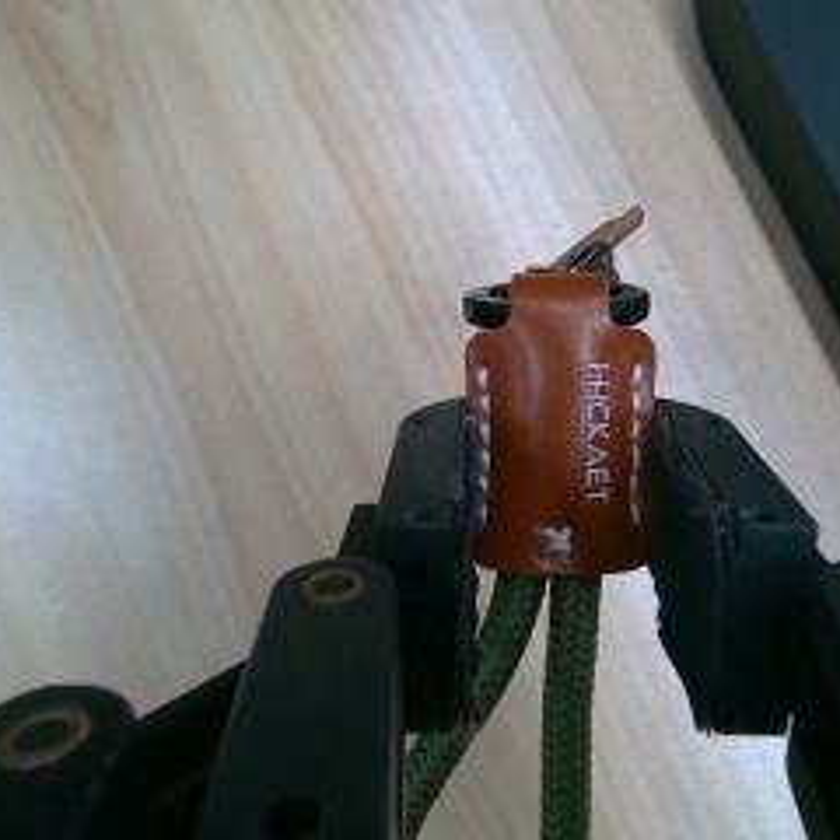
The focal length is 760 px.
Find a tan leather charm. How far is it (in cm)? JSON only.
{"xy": [561, 369], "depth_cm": 8.9}
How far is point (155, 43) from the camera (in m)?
0.219
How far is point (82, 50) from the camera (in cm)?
21.9
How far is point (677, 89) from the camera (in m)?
0.219
